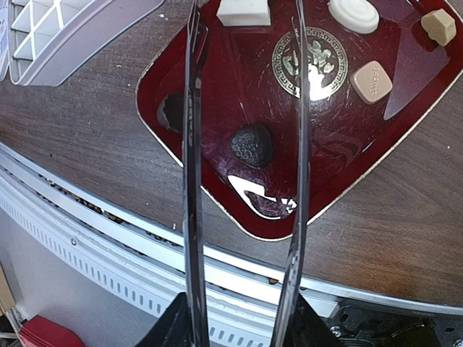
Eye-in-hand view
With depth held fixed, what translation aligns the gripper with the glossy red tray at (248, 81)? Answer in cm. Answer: Right 0.8 centimeters, then up 7.9 centimeters
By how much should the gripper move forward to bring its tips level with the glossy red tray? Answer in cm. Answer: 12.2 centimeters
